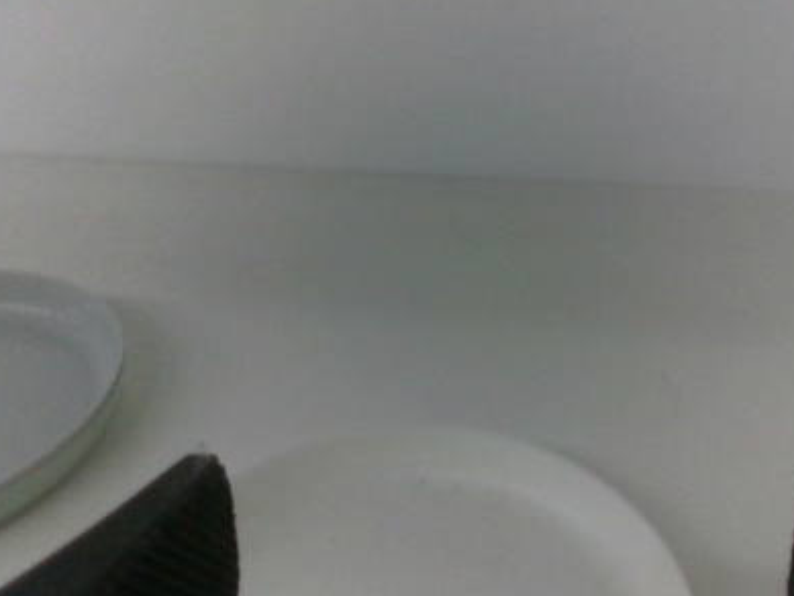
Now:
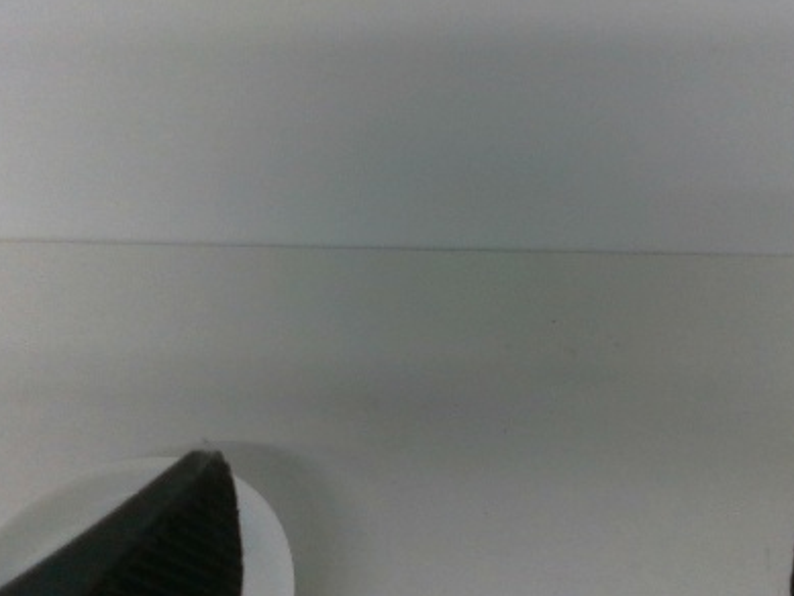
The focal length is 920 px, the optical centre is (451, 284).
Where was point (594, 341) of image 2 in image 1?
[508, 229]
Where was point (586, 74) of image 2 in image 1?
out of view
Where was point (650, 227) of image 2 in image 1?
[570, 138]
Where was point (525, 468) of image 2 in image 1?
[422, 308]
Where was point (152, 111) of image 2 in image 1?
out of view
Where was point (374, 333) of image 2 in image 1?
[274, 214]
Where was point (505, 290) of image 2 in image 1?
[419, 194]
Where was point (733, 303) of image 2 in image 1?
[655, 211]
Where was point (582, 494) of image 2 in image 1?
[482, 328]
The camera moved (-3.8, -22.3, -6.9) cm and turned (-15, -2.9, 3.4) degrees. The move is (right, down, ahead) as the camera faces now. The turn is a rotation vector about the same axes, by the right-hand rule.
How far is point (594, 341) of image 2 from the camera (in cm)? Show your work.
Match in image 1: (508, 229)
Lens distortion: small
With the camera's turn undone = (508, 229) rotated by (15, 2.9, -3.4) degrees = (548, -28)
Shift in y = -28 − 341 = -369 px
Pixels from centre = -28 − 284 = -312 px
Depth = (focal length × move down − pixels from centre × move ahead) ÷ shift = (920 × (-22.3) − (-312) × (-6.9)) ÷ (-369) = (-20516 − 2152.8) ÷ (-369) = -22668.8 ÷ (-369) = 61.4 cm
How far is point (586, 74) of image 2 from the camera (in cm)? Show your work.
Match in image 1: out of view, so can't triangulate
Depth by eye ≈ 56.2 cm
